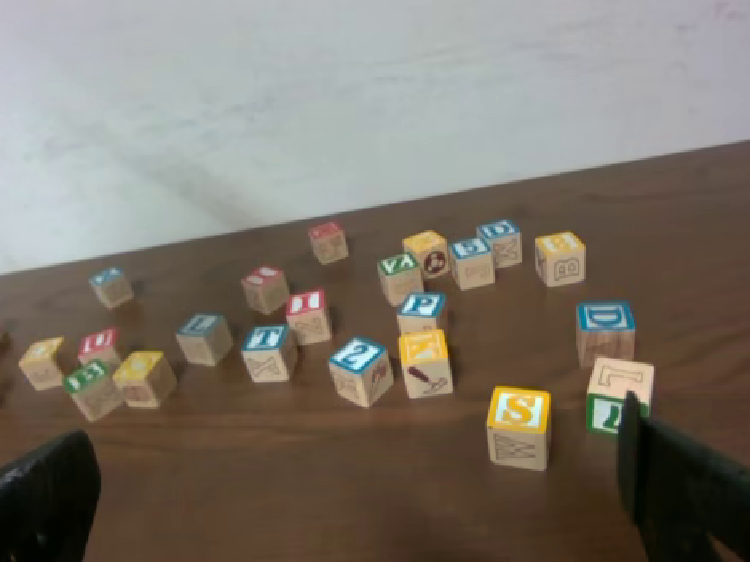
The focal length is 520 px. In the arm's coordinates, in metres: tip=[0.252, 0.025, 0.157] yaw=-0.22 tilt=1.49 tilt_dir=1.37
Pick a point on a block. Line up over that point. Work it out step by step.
Block: pixel (521, 406)
Spot straight below the gripper: below the picture
Offset right in the picture ≈ 0.061 m
Offset up in the picture ≈ 0.143 m
Picture right, in the arm's axes = (cos(yaw), sin(yaw)) = (cos(-0.22), sin(-0.22)) = (0.976, -0.218)
Picture up, in the arm's axes = (-sin(yaw), cos(yaw)) = (0.218, 0.976)
Move = offset right · picture right + offset up · picture up = 0.061 · (0.976, -0.218) + 0.143 · (0.218, 0.976) = (0.091, 0.126) m
New position = tip + move = (0.252, 0.025) + (0.091, 0.126) = (0.343, 0.151) m
Length of the move = √(0.091² + 0.126²) = 0.155 m
Lined up before the move (within 0.02 m)? 0.155 ≥ 0.02, so no
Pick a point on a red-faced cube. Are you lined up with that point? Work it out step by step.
Red-faced cube: pixel (308, 318)
Spot straight below the gripper: below the picture
Offset right in the picture ≈ -0.065 m
Offset up in the picture ≈ 0.272 m
Picture right, in the arm's axes = (cos(yaw), sin(yaw)) = (cos(-0.22), sin(-0.22)) = (0.976, -0.218)
Picture up, in the arm's axes = (-sin(yaw), cos(yaw)) = (0.218, 0.976)
Move = offset right · picture right + offset up · picture up = -0.065 · (0.976, -0.218) + 0.272 · (0.218, 0.976) = (-0.004, 0.280) m
New position = tip + move = (0.252, 0.025) + (-0.004, 0.280) = (0.248, 0.305) m
Length of the move = √((-0.004)² + 0.280²) = 0.280 m
Lined up (within 0.02 m)? 0.280 ≥ 0.02, so no
